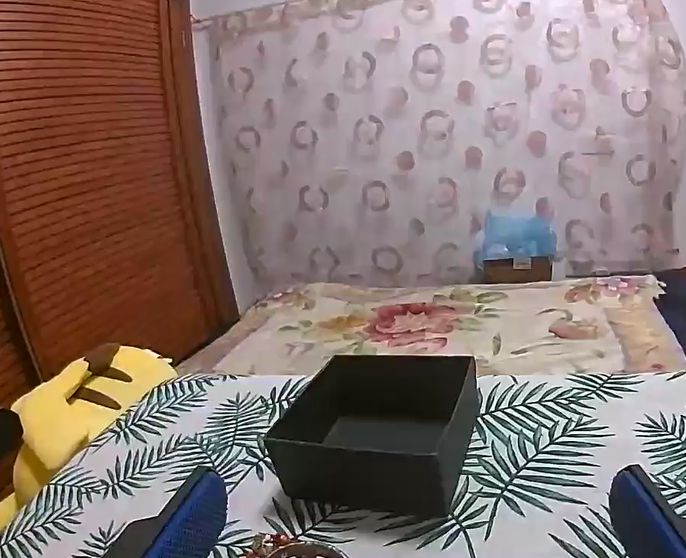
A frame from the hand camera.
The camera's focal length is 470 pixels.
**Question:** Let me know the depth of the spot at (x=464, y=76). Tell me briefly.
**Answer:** Looks like 6.5 feet.

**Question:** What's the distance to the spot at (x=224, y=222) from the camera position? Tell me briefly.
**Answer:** Around 8.3 feet.

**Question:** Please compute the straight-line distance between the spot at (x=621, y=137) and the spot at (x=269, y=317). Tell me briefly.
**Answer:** They're about 5.5 feet apart.

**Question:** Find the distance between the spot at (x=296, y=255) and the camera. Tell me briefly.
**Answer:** Around 8.1 feet.

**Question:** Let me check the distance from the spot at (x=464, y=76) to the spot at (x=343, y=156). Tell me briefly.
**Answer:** I'd say 2.3 feet.

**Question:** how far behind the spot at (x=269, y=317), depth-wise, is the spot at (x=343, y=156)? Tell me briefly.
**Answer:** It's 2.5 feet deeper.

